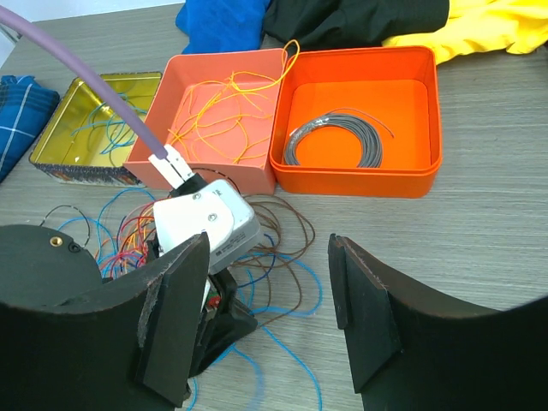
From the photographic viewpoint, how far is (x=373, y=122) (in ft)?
1.442

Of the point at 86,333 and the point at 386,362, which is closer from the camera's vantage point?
the point at 86,333

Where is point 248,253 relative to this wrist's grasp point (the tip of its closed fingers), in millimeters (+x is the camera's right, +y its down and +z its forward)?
(-28, 39, 244)

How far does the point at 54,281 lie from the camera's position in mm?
131

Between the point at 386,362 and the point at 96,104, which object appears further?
the point at 96,104

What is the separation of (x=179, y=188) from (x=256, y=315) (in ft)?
0.704

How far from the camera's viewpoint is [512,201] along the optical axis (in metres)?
0.360

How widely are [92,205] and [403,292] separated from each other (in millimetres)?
496

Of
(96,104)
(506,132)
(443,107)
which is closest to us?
(506,132)

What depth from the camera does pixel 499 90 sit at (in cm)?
42.4

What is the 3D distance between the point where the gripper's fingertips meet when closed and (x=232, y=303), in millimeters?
104

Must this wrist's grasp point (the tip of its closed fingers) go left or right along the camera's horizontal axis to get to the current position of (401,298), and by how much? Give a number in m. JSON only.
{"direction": "right", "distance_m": 0.032}

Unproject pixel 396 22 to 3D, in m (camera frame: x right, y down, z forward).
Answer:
(0.165, -0.249, 0.453)

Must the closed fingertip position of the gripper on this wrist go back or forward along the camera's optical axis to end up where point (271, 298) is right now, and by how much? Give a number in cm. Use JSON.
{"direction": "forward", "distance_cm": 21.8}

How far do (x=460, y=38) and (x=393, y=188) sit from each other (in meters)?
0.216

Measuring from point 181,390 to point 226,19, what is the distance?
57.2cm

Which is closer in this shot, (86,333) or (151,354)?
(86,333)

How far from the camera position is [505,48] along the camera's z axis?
45.0 centimetres

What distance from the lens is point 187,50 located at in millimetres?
568

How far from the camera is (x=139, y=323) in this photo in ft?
0.248

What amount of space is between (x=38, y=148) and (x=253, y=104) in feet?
1.045

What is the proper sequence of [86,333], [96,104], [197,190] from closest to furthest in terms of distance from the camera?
[86,333], [197,190], [96,104]

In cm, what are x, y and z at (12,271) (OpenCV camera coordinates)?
(-9.8, 2.5, 12.3)

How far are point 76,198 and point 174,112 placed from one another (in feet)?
0.631

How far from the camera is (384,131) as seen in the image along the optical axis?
16.93 inches

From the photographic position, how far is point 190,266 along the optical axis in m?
0.118

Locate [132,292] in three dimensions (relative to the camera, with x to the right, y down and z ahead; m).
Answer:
(-0.035, 0.021, 0.082)
